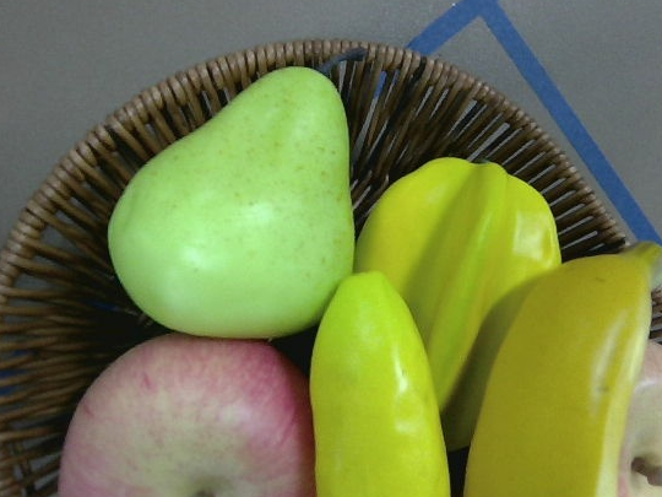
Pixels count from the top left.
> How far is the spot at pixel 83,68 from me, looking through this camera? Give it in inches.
8.3 in
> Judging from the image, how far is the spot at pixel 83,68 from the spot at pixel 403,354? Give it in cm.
16.3 cm
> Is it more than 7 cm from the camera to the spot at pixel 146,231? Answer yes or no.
Yes
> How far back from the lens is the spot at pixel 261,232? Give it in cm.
14.9 cm
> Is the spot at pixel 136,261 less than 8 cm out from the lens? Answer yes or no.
No
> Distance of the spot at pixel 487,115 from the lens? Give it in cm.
20.5 cm
